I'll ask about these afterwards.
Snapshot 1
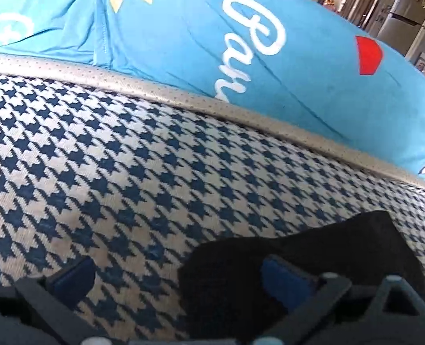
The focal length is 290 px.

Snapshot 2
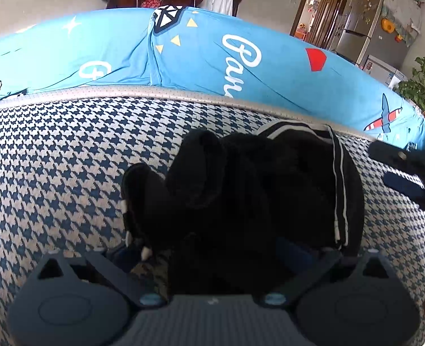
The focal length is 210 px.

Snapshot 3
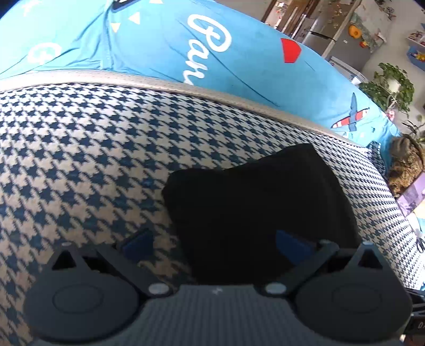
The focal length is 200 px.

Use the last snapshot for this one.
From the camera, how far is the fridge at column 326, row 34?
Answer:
152.2 centimetres
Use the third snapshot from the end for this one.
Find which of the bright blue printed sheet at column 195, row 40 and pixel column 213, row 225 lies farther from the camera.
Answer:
the bright blue printed sheet at column 195, row 40
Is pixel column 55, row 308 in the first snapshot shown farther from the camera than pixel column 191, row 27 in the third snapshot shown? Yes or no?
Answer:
no
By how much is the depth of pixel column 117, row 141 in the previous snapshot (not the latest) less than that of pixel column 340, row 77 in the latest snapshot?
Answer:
12.3 centimetres
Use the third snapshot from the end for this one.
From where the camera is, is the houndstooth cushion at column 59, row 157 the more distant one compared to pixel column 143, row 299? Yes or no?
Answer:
yes
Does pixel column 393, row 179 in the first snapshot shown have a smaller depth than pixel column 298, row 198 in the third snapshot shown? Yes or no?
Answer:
no
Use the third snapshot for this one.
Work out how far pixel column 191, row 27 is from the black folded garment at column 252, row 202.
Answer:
29.5 centimetres
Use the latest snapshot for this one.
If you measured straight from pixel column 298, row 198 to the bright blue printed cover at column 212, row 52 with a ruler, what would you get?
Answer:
27.7 centimetres
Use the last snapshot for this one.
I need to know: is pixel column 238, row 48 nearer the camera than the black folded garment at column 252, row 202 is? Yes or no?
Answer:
no
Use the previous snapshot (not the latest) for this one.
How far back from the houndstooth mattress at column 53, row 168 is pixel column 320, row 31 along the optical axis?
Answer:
304.4 centimetres
